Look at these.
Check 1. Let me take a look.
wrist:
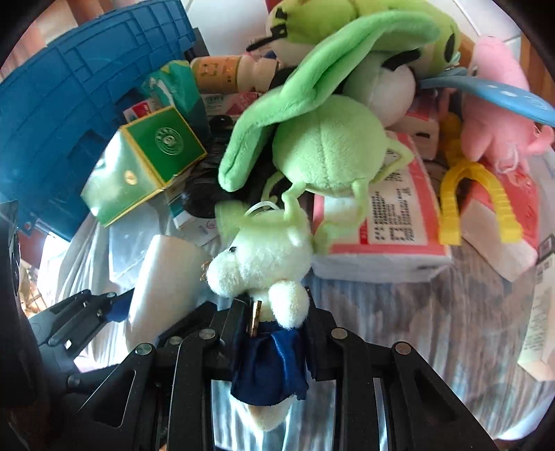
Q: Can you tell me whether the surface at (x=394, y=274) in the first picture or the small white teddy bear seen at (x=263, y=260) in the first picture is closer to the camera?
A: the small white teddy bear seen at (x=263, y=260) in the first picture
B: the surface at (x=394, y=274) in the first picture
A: A: the small white teddy bear seen at (x=263, y=260) in the first picture
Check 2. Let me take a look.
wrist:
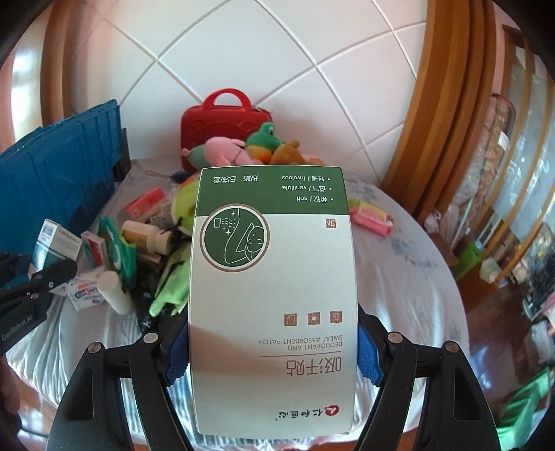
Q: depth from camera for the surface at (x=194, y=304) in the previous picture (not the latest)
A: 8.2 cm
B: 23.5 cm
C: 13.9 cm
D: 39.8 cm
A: C: 13.9 cm
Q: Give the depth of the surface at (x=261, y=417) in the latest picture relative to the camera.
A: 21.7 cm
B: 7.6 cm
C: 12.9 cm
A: B: 7.6 cm
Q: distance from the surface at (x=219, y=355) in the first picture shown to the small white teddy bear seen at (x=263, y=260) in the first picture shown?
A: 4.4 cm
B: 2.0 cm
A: A: 4.4 cm
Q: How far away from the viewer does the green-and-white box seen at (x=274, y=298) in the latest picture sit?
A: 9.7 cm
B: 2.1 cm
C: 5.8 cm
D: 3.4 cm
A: A: 9.7 cm
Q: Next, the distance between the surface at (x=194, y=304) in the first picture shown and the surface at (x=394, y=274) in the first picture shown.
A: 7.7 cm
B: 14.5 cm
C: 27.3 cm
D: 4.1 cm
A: B: 14.5 cm
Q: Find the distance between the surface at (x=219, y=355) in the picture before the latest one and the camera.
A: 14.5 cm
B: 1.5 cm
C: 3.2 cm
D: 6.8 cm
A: D: 6.8 cm
